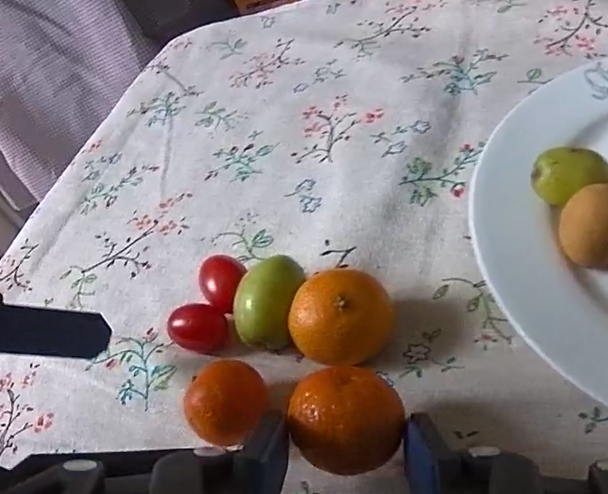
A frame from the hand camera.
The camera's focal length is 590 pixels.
[INFO] estimated depth of the point at <119, 255> (centimetres): 30.2
[INFO] depth of the point at <507, 276> (centimetres): 18.9
[INFO] the point at <8, 395> z distance from camera (centimetres): 25.7
[INFO] the point at <456, 86> depth value (centimetres): 29.9
[INFO] line length the point at <8, 395> to the point at <547, 488> (centimetres): 25.3
[INFO] the point at <443, 315> depth estimate (centimetres): 20.7
[INFO] the point at <547, 488> camera range (centimetres): 8.6
